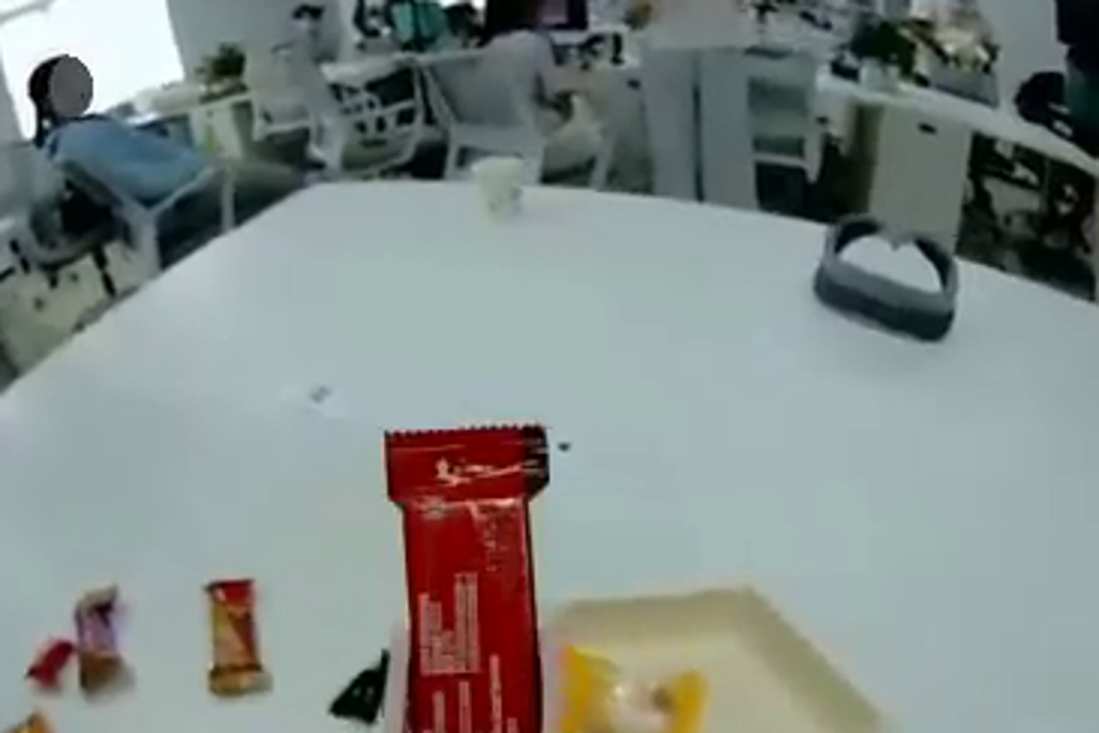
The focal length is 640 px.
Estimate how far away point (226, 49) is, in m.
3.199
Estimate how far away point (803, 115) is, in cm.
193.6
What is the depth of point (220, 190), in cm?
185.9
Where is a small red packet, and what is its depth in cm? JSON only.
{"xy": [463, 488], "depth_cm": 14.0}
